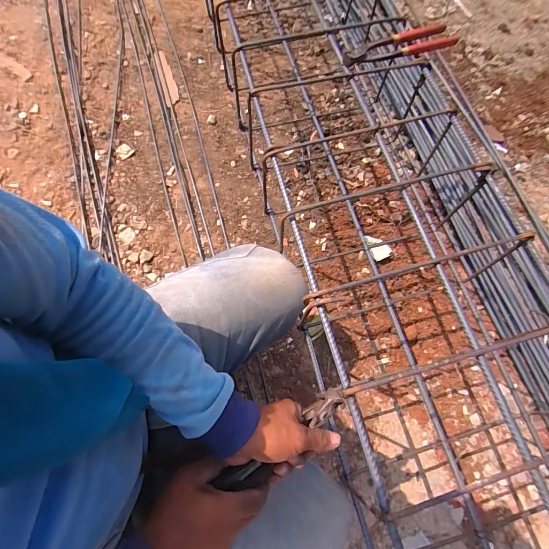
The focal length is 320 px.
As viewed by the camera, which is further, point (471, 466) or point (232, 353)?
point (471, 466)

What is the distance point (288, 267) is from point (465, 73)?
1.069m

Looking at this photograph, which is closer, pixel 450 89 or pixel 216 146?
pixel 216 146

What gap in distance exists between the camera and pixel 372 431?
28.17 inches

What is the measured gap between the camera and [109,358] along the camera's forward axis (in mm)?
287

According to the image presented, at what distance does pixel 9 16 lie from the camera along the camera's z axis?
1.074 meters

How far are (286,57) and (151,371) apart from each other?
112.8 centimetres

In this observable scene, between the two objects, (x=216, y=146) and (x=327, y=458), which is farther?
(x=216, y=146)

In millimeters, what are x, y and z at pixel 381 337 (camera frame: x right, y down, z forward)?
(260, 153, 770)

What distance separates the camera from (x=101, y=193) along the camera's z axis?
87.4cm

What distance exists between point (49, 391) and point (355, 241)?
0.746 metres

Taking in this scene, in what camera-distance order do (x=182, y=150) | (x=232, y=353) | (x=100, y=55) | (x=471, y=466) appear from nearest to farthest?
(x=232, y=353), (x=471, y=466), (x=182, y=150), (x=100, y=55)

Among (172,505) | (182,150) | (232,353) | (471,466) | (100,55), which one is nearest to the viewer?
(172,505)

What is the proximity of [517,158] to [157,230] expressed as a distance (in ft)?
3.565

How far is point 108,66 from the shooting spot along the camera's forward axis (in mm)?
1012

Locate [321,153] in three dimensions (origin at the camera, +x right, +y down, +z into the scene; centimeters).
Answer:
(13.6, -35.2, 92.3)

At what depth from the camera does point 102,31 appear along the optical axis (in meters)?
1.058

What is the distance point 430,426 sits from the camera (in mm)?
717

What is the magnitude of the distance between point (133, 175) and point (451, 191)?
2.921 ft

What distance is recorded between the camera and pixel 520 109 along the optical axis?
1030 mm

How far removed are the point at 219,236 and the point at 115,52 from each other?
73.3 centimetres

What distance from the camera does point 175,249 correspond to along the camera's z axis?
2.742 feet

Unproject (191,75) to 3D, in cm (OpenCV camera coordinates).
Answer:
(-27.0, -64.6, 103.2)
